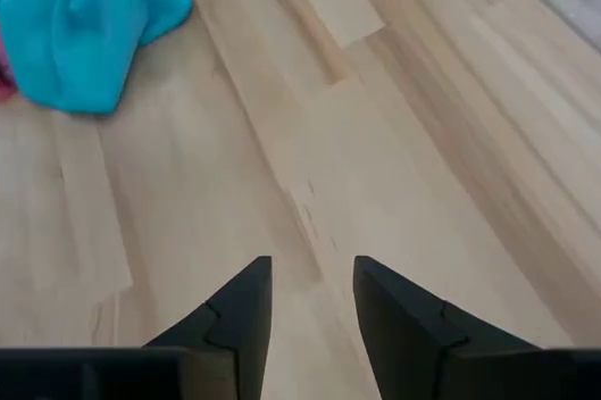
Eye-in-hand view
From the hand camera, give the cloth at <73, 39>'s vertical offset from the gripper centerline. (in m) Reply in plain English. Shift 0.082 m up to line up.
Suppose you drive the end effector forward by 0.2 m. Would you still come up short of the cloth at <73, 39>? yep
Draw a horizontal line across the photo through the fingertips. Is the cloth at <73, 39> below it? Nope.
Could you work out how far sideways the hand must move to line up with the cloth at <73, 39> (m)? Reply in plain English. Around 0.211 m left.
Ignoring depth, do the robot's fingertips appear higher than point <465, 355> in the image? Yep.
